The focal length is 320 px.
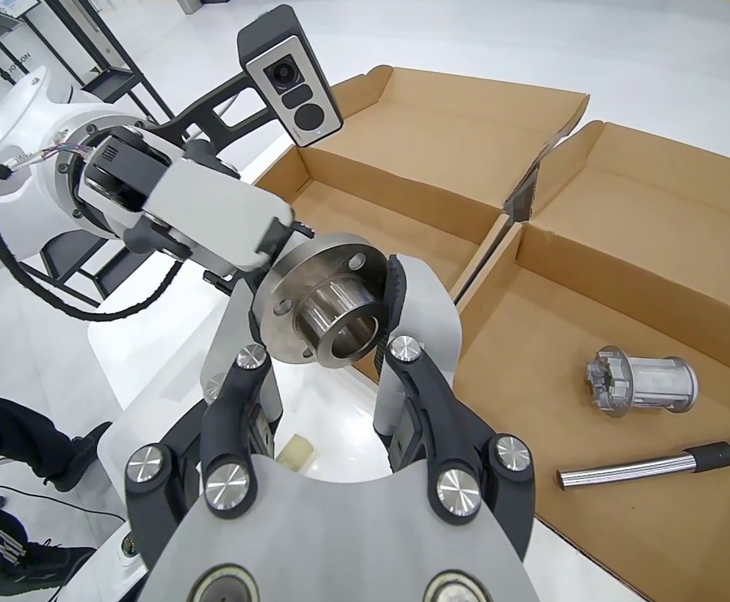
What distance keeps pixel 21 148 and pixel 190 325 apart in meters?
0.300

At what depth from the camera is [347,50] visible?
191.5 centimetres

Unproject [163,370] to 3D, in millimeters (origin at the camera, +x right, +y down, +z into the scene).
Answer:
(-257, 88, 397)

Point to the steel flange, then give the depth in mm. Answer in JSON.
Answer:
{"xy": [322, 315], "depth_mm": 110}

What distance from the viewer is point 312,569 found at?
0.052m

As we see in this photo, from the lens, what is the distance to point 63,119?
0.160 meters

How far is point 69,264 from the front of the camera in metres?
1.090

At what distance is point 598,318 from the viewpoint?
31.3 centimetres

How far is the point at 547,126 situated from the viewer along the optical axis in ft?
1.336

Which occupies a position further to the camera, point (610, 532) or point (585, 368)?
point (585, 368)

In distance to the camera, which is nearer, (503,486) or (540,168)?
(503,486)

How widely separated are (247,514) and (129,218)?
118mm

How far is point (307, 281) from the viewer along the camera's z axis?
0.108 m

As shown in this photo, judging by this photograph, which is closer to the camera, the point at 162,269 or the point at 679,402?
the point at 679,402

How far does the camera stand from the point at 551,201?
33.3cm

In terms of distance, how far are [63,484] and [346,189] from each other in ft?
4.735

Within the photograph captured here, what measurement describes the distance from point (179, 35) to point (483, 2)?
2.976 m

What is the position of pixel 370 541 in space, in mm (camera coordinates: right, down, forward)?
(1, 41, 56)
